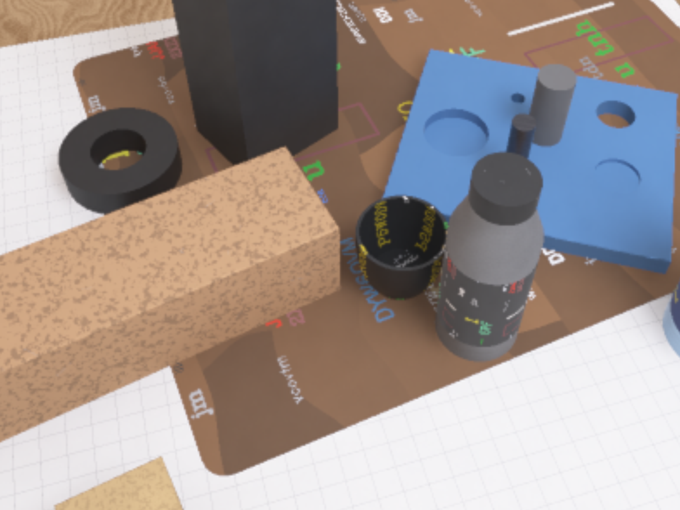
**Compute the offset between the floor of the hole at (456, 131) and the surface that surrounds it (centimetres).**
0.8 cm

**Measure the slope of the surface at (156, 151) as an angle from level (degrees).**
0°

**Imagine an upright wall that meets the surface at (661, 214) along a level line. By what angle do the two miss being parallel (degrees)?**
90°

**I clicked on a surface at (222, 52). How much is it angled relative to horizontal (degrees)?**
90°

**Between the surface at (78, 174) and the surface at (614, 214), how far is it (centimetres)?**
30.3 cm

